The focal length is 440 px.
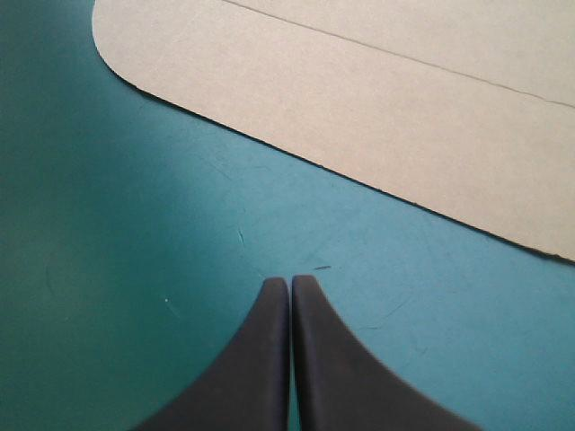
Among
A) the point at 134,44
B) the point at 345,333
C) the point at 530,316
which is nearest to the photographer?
the point at 345,333

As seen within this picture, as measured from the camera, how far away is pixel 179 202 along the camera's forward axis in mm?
288

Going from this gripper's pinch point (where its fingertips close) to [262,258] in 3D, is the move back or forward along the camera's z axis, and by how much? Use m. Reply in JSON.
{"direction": "forward", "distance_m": 0.146}

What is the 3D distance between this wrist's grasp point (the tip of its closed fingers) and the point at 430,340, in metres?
0.149

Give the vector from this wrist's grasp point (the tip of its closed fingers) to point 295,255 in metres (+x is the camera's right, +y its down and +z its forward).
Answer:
(0.005, 0.006, 0.146)

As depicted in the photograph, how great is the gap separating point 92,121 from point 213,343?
0.182m

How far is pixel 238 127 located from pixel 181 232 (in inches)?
3.26

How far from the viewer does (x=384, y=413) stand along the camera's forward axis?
0.060 meters

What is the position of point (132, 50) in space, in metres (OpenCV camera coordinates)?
(-0.117, -0.111, 0.346)

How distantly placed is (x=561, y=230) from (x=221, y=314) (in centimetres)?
20.1

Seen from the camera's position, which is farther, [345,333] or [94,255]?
[94,255]

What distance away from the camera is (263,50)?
0.335 m

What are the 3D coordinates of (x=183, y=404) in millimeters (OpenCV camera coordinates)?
(-15, 31, 65)

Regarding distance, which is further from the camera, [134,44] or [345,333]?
[134,44]

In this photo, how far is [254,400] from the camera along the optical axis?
0.066 metres

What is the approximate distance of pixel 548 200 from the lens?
26.6 centimetres

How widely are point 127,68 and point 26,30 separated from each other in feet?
0.331

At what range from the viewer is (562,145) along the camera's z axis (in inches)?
11.03

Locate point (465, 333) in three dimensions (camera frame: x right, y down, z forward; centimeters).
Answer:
(9.7, 7.5, 23.9)

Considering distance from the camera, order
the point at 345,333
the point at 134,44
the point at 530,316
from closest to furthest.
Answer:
the point at 345,333 < the point at 530,316 < the point at 134,44

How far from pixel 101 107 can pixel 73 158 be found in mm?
44

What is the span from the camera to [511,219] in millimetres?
263

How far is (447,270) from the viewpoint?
25.4cm

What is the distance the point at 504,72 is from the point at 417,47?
6.1 cm

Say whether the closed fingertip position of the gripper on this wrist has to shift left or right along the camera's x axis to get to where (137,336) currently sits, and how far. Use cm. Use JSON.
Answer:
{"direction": "left", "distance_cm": 8.5}

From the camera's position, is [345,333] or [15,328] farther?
[15,328]

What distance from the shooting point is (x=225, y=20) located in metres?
0.352
